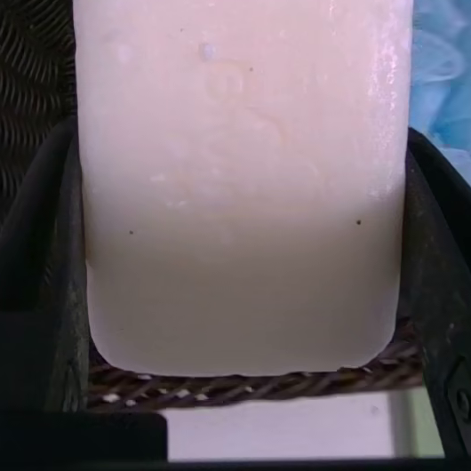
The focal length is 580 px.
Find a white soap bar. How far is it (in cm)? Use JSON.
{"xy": [243, 11], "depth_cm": 10.3}
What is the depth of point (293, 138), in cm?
10.6
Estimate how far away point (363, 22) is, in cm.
10.3
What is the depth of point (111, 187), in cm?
10.9
